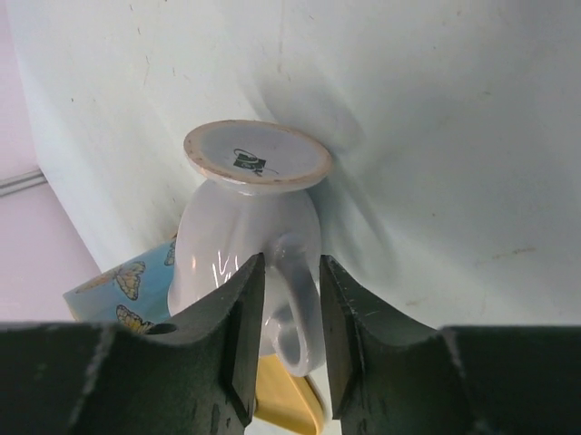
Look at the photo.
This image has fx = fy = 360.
If the handle were picked up and set down at the light blue mug, which way would it have moved across the image: left or right?
Left.
For the light blue mug to reach the handle, which depth direction relative to the camera is needed: farther or closer?
Closer.
